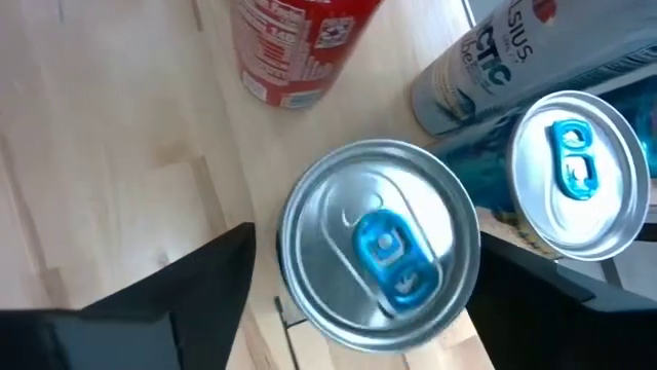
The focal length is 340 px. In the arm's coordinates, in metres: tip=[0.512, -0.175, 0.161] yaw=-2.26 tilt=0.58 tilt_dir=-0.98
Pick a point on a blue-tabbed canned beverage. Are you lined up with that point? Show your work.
Blue-tabbed canned beverage: at (380, 247)
Spot straight below the gripper: (358, 238)
Gap right in the image ≈ -0.003 m
Gap up in the image ≈ -0.003 m
Image right, in the arm's axes = (cos(yaw), sin(yaw)) = (cos(-2.26), sin(-2.26)) = (-0.636, -0.772)
Image up, in the arm's axes = (-sin(yaw), cos(yaw)) = (0.772, -0.636)
Move = gap right × image right + gap up × image up = -0.003 × (-0.636, -0.772) + (-0.003) × (0.772, -0.636) = (0.000, 0.004) m
Goal = tip + move = (0.512, -0.175) + (0.000, 0.004) = (0.512, -0.171) m
Length of the move = √(0.000² + 0.004²) = 0.004 m
Lined up (within 0.02 m)? 0.004 < 0.02, so yes
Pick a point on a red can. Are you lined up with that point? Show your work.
Red can: at (293, 46)
Spot straight below the gripper: (358, 238)
Gap right in the image ≈ -0.021 m
Gap up in the image ≈ 0.080 m
Image right, in the arm's axes = (cos(yaw), sin(yaw)) = (cos(-2.26), sin(-2.26)) = (-0.636, -0.772)
Image up, in the arm's axes = (-sin(yaw), cos(yaw)) = (0.772, -0.636)
Move = gap right × image right + gap up × image up = -0.021 × (-0.636, -0.772) + 0.080 × (0.772, -0.636) = (0.075, -0.035) m
Goal = tip + move = (0.512, -0.175) + (0.075, -0.035) = (0.587, -0.210) m
Length of the move = √(0.075² + (-0.035)²) = 0.083 m
Lined up (within 0.02 m)? 0.083 ≥ 0.02, so no
